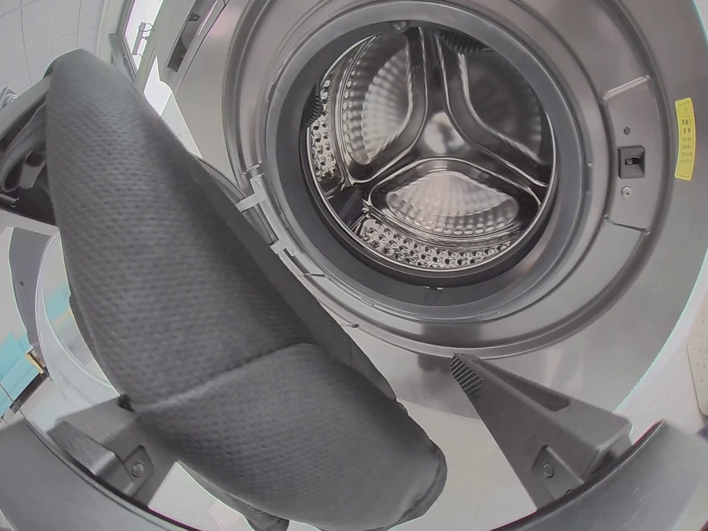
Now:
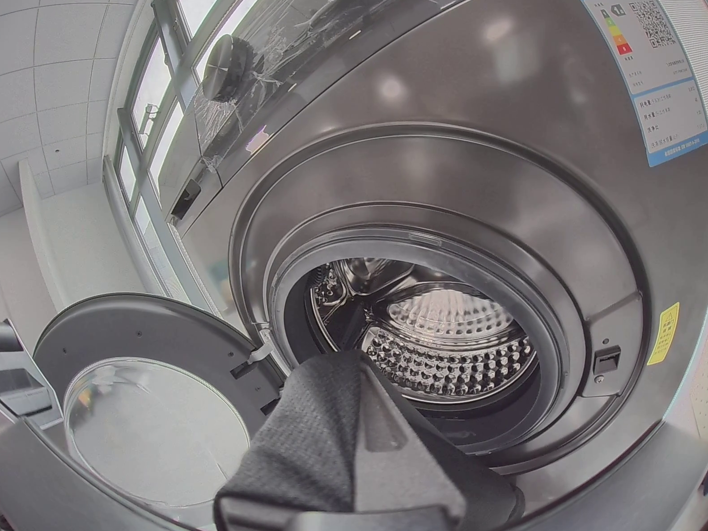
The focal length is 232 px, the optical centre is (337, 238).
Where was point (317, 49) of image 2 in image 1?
out of view
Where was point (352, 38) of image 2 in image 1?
out of view
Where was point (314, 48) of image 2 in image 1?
out of view
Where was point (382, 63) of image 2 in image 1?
out of view
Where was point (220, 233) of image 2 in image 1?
[216, 62]
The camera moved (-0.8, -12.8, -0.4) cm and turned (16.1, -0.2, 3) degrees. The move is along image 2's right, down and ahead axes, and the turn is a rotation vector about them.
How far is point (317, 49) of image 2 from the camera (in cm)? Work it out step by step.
Match in image 1: out of view, so can't triangulate
Depth ≈ 12.2 cm
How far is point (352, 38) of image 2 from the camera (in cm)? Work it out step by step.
Match in image 1: out of view, so can't triangulate
Depth ≈ 11.1 cm
